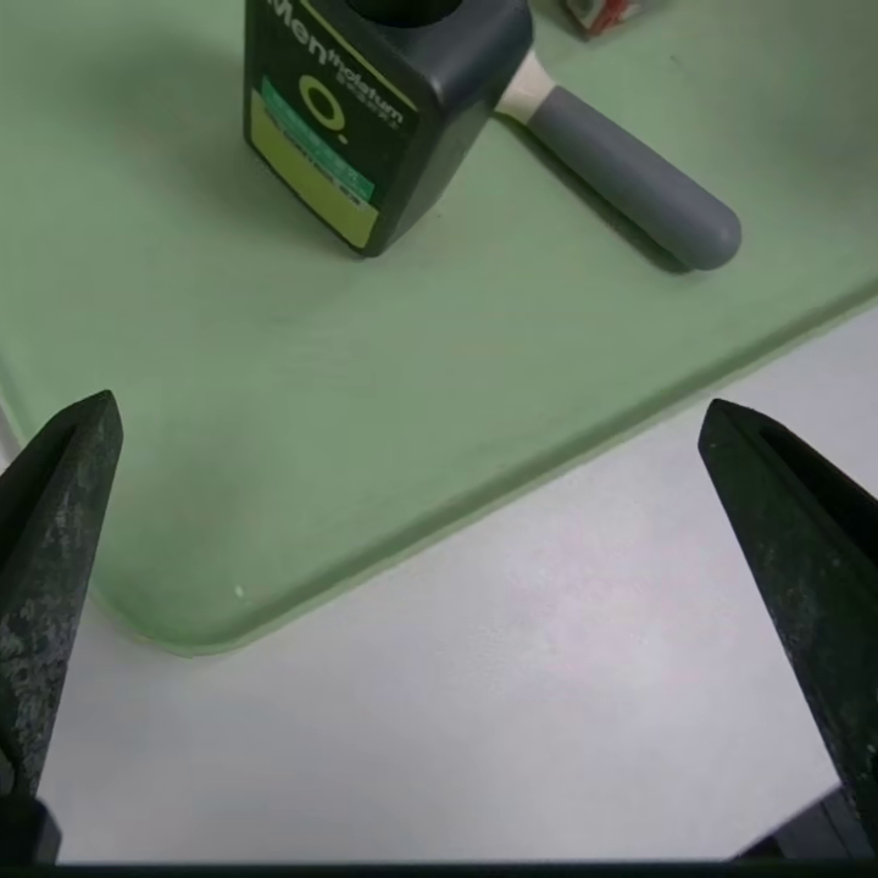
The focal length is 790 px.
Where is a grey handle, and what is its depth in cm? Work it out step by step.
Position in the image: (666, 203)
Edges: (542, 104), (732, 256)
Size in pixels = √((732 - 542)² + (256 - 104)²) = 243 px
Physical size ≈ 8.3 cm
Depth = focal length · physical size / size in pixels = 790 · 8.3 / 243 = 27.0 cm
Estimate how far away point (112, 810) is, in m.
0.233
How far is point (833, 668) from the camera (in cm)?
8.9
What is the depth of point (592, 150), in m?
0.267
